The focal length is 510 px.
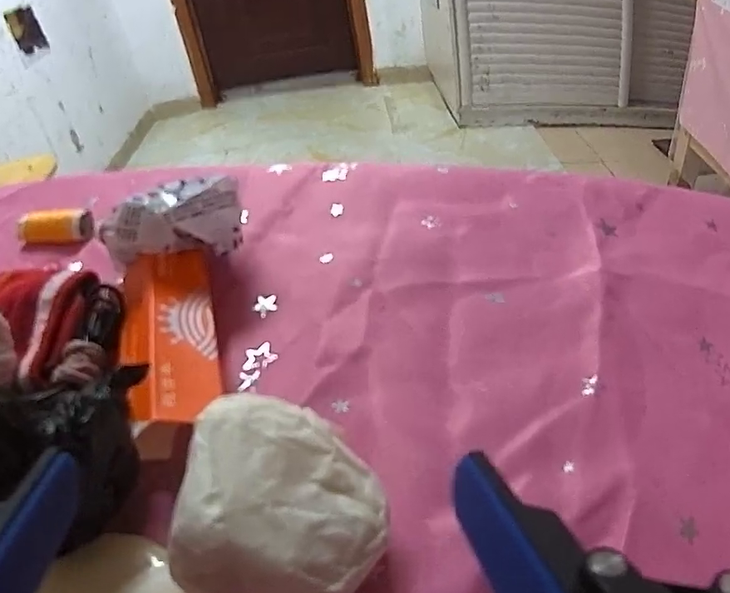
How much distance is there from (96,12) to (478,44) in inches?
65.52

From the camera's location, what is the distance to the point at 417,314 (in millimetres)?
193

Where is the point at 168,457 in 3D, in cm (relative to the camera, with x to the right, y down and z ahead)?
(-6.2, 5.2, 15.0)

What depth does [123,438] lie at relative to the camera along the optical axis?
12.7cm

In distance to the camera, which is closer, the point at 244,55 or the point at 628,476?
the point at 628,476

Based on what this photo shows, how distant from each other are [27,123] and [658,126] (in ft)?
8.253

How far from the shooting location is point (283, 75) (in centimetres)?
244.1

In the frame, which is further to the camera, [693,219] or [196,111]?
[196,111]

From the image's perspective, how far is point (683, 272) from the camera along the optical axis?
0.198m

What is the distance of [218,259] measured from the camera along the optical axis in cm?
22.9

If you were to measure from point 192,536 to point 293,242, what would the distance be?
155mm

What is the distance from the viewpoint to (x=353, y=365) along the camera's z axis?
0.583 ft

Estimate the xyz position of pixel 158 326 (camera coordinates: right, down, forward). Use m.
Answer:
(-0.071, 0.010, 0.167)

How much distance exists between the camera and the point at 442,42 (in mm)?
1928

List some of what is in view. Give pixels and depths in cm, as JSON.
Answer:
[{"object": "pink table", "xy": [548, 343], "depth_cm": 17.8}]

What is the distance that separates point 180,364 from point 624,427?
147 millimetres

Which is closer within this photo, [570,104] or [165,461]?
[165,461]

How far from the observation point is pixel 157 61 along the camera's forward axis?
88.93 inches
